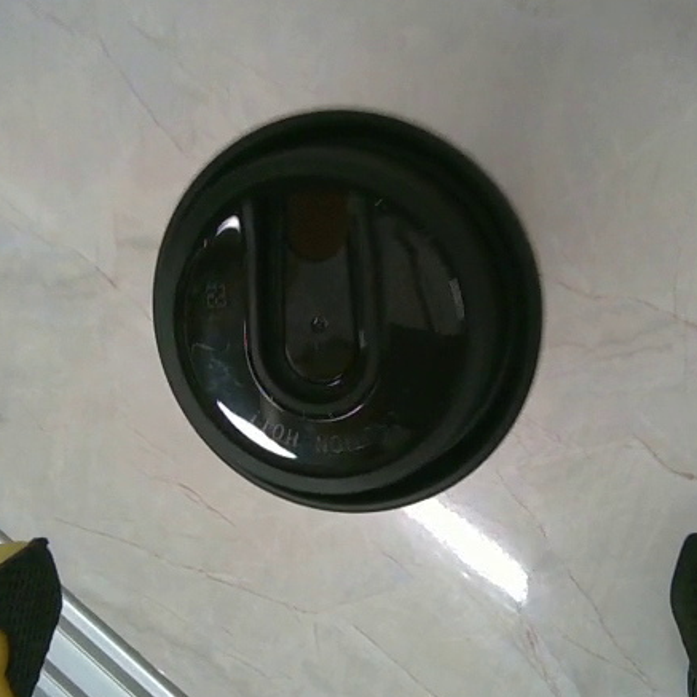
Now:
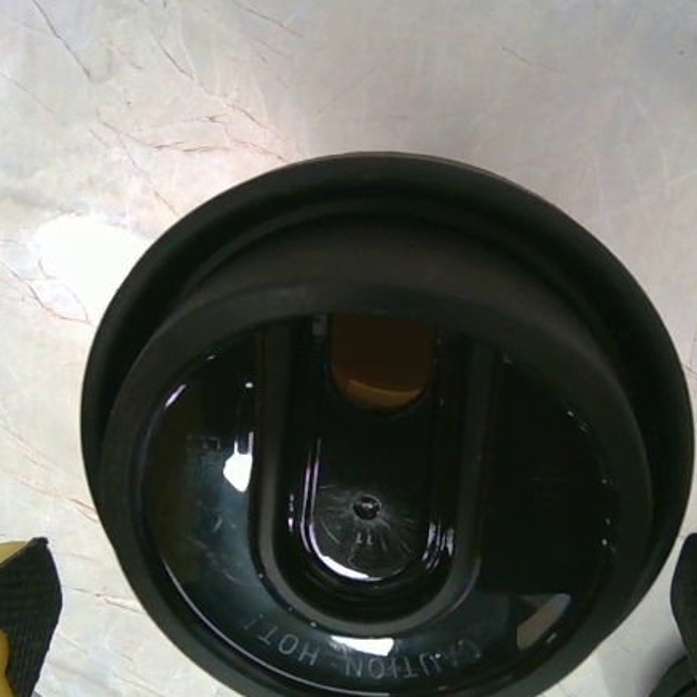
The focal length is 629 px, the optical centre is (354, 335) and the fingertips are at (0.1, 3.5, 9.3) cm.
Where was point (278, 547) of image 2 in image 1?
[262, 352]
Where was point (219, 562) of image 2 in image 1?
[230, 373]
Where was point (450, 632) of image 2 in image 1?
[378, 412]
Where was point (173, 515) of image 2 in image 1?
[202, 343]
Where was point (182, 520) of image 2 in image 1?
[207, 346]
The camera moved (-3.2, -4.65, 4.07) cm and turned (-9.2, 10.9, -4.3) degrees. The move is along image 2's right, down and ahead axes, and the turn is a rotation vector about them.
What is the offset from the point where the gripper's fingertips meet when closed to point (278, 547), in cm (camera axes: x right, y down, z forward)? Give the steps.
Match in image 1: (262, 352)
Lens distortion: small
Corrected for the turn = (262, 352) rotated by (9.2, -10.9, 4.3) degrees = (136, 237)
Disparity in y = 237 - 547 = -310 px
Pixels from centre = 237 - 335 = -98 px
Depth = (focal length * move down - pixels from centre * move ahead) / disparity = (629 * (-4.65) - (-98) * 4.07) / (-310) = (-2924.85 - (-398.86)) / (-310) = -2525.99 / (-310) = 8.1 cm
Right of the camera = (x - centre x) * depth / focal length = (278 - 354) * 8.1 / 629 = -1.0 cm
Down from the camera = (y - centre y) * depth / focal length = (547 - 335) * 8.1 / 629 = 2.7 cm
Offset = (right, down, depth) - fingertips = (-1.0, 2.7, 8.1) - (0.1, 3.5, 9.3) = (-1.1, -0.8, -1.2) cm
Between the fingers? maybe
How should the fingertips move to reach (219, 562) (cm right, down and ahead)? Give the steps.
Match in image 1: (230, 373)
Lens distortion: small
Corrected for the turn = (230, 373) rotated by (9.2, -10.9, 4.3) degrees = (99, 256)
Disparity in y = 256 - 562 = -306 px
Pixels from centre = 256 - 335 = -79 px
Depth = (focal length * move down - pixels from centre * move ahead) / disparity = (629 * (-4.65) - (-79) * 4.07) / (-306) = (-2924.85 - (-321.53)) / (-306) = -2603.32 / (-306) = 8.5 cm
Right of the camera = (x - centre x) * depth / focal length = (219 - 354) * 8.5 / 629 = -1.8 cm
Down from the camera = (y - centre y) * depth / focal length = (562 - 335) * 8.5 / 629 = 3.1 cm
Offset = (right, down, depth) - fingertips = (-1.8, 3.1, 8.5) - (0.1, 3.5, 9.3) = (-1.9, -0.4, -0.8) cm
Between the fingers? yes
